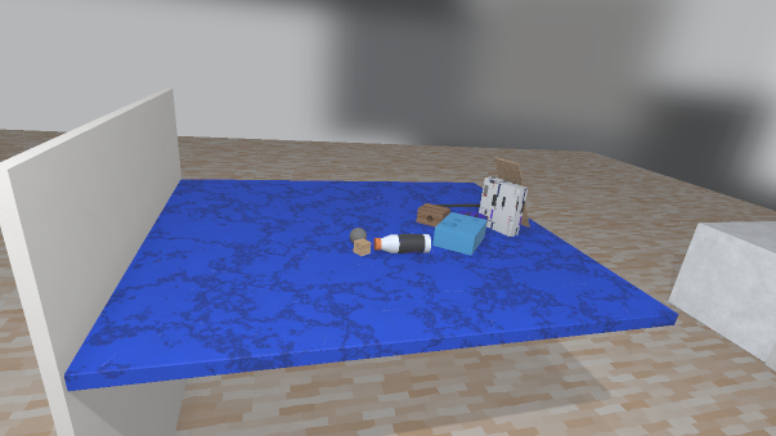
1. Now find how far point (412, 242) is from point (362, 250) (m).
0.12
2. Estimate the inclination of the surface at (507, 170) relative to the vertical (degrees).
30
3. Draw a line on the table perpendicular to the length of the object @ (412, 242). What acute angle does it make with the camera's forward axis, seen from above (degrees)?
13
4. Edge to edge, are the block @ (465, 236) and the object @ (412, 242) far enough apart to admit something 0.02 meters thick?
yep
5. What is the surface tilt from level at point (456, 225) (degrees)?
5
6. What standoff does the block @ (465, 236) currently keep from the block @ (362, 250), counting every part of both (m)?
0.18
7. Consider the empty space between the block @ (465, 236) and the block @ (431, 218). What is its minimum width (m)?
0.02
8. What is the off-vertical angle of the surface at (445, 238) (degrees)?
0
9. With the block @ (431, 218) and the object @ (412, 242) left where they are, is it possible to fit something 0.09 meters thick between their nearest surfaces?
yep
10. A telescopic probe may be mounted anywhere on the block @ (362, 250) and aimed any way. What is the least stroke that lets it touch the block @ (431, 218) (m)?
0.26
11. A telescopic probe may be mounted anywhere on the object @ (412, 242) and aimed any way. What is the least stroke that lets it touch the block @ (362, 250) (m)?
0.01
